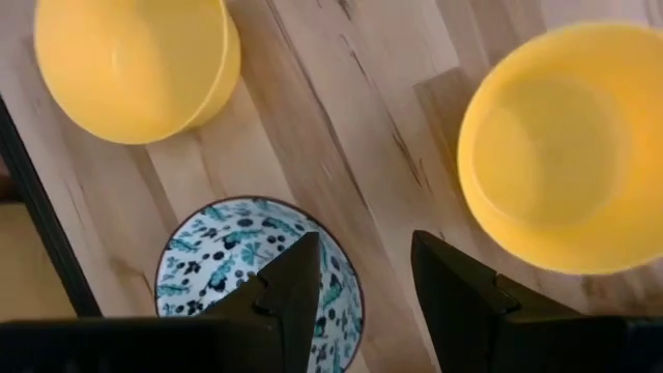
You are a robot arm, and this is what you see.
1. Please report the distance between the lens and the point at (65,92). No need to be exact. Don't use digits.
Twenty centimetres
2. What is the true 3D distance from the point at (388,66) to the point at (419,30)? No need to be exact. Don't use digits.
Three centimetres
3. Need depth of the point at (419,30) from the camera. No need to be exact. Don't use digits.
Twenty-one centimetres
